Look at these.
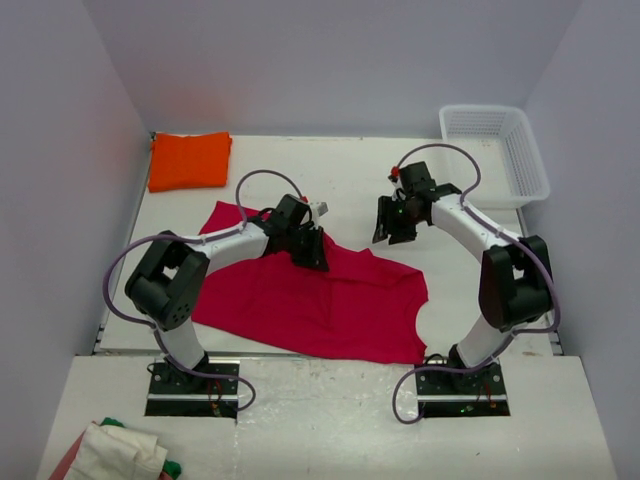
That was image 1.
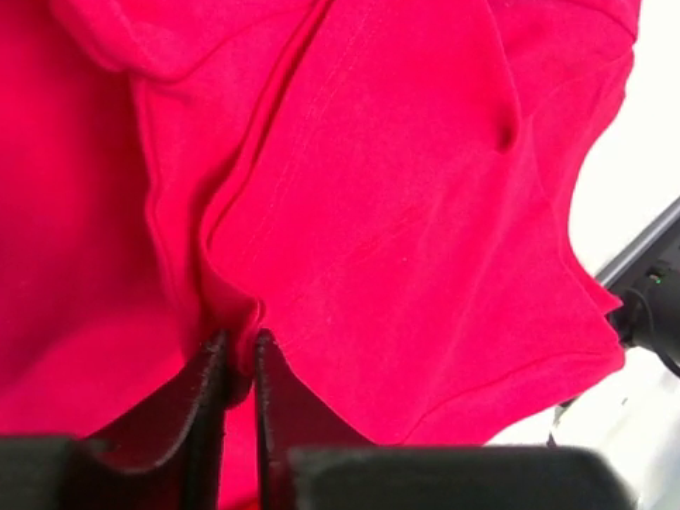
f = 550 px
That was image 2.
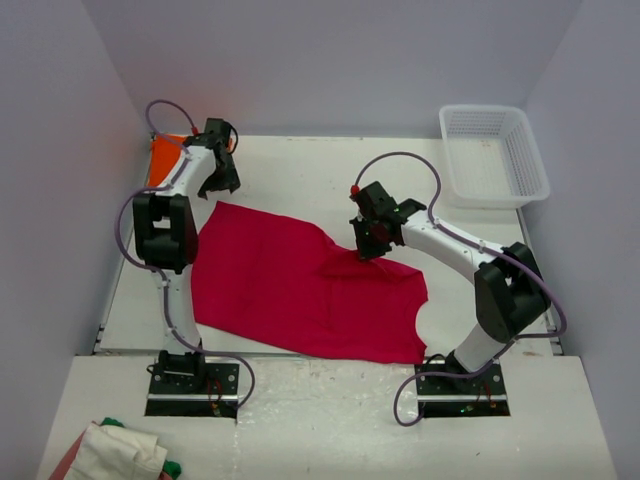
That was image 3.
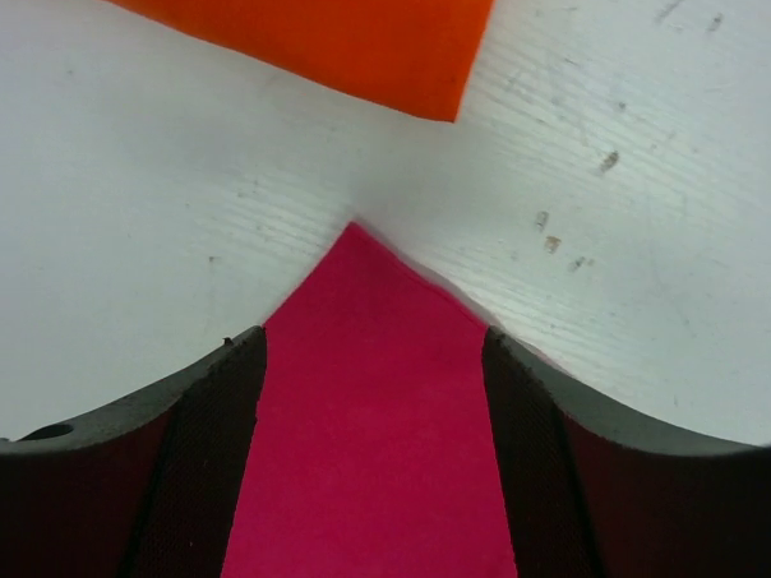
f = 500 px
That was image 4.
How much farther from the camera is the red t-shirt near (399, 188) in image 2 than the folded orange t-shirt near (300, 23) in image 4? 0.053 m
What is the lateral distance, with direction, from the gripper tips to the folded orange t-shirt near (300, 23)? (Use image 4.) left 0.021 m
